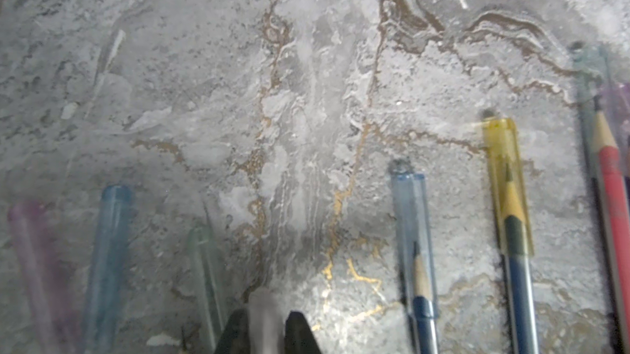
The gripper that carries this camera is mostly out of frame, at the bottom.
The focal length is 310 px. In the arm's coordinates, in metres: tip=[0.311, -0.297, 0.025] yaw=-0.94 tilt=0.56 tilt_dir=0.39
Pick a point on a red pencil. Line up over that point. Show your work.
Red pencil: pixel (611, 185)
Where the gripper would land: (266, 321)
Offset right in the picture ≈ 0.134 m
Offset up in the picture ≈ 0.041 m
Picture right, in the arm's axes = (cos(yaw), sin(yaw)) = (cos(-0.94), sin(-0.94)) = (0.590, -0.808)
Picture up, in the arm's axes = (-sin(yaw), cos(yaw)) = (0.808, 0.590)
Move = offset right · picture right + offset up · picture up = 0.134 · (0.590, -0.808) + 0.041 · (0.808, 0.590) = (0.112, -0.084) m
Goal = tip + move = (0.311, -0.297) + (0.112, -0.084) = (0.423, -0.381) m
Distance to move = √(0.112² + (-0.084)²) = 0.140 m
Lined up to begin with (within 0.02 m)? 0.140 ≥ 0.02, so no
